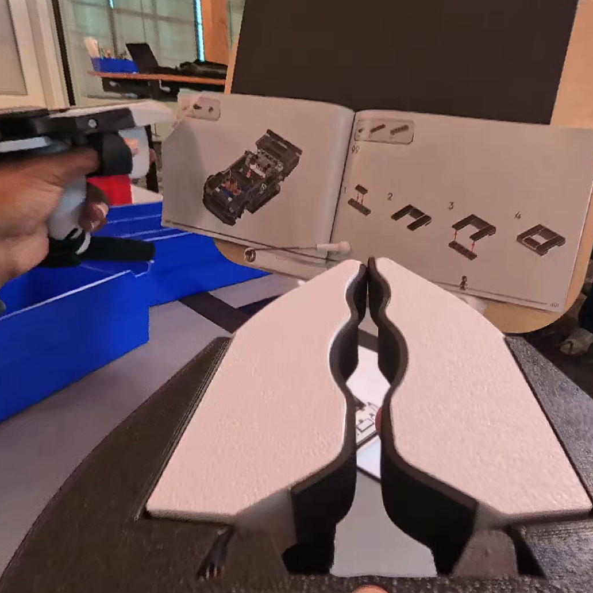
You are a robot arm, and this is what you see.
**For this image, determine the depth of the spot at pixel (239,39). Report lengths in cm. Roughly is fine.**
44

**For this image, determine the depth of the spot at pixel (263,287). Report lengths in cm. Roughly is fine.**
77

**For this image, determine the depth of the spot at pixel (490,420). Report lengths in cm. Roughly is fine.**
7

**For this image, determine the depth of the spot at pixel (387,50). Report lengths in cm. Roughly is fine.**
36

